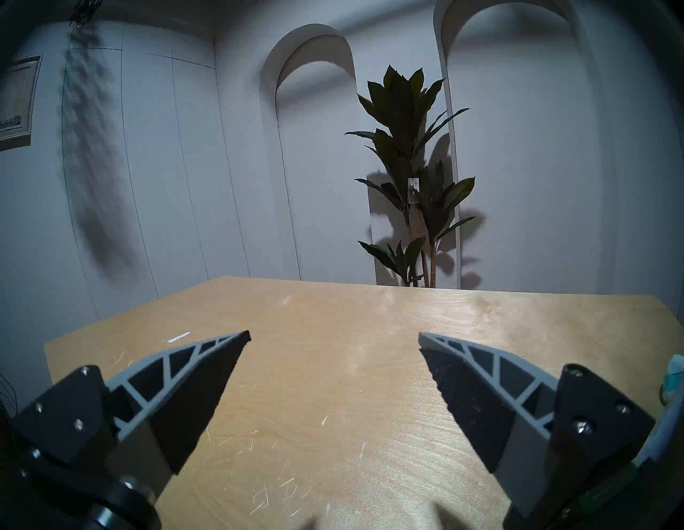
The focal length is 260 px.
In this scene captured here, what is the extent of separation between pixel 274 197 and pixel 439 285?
1371 millimetres

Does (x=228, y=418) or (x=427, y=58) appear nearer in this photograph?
(x=228, y=418)

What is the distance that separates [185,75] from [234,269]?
1.573 metres

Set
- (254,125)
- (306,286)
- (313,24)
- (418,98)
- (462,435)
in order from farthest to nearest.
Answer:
(254,125) > (313,24) > (418,98) > (306,286) > (462,435)

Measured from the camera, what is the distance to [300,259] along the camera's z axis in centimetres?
224.2

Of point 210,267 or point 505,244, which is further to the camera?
point 210,267

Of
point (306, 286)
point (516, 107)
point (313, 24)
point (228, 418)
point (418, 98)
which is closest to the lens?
point (228, 418)

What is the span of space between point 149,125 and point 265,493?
2.106 metres

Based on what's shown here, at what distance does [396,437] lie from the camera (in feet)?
0.717

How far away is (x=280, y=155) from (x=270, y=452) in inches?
84.61

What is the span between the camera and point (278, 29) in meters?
1.581

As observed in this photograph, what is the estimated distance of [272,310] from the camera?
567 millimetres

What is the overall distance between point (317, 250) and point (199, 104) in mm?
1483

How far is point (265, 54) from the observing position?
66.22 inches

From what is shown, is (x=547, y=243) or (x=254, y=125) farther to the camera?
(x=254, y=125)

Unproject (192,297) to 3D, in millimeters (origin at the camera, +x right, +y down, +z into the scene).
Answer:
(-425, 101, 739)

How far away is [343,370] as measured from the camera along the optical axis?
328 mm

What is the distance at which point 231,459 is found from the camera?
0.691 feet

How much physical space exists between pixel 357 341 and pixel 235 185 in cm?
208.5

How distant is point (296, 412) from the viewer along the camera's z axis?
0.266 meters

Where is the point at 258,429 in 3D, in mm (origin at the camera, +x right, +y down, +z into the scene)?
(-79, 168, 246)

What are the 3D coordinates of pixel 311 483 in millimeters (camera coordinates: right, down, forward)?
(-20, 174, 183)

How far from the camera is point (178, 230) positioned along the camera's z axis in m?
1.758
